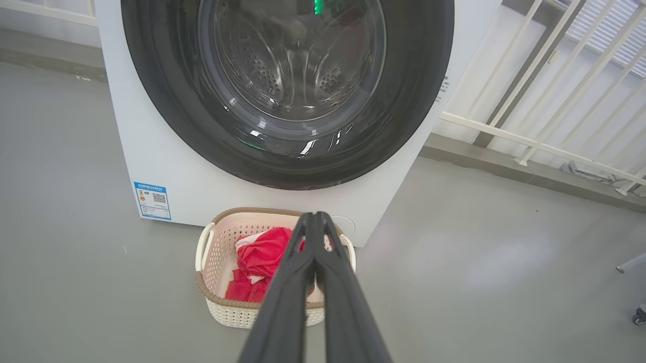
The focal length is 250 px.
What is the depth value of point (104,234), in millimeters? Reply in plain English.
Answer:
The camera sees point (104,234) at a depth of 579 millimeters.
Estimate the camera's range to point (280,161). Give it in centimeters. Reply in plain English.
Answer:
Point (280,161) sits 48.9 centimeters from the camera.
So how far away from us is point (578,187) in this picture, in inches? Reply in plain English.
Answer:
Looking through the camera, point (578,187) is about 65.2 inches away.
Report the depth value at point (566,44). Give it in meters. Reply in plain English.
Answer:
Point (566,44) appears at a camera distance of 1.324 meters.
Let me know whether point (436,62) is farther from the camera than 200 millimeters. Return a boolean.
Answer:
True
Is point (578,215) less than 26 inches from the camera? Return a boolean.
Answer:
False
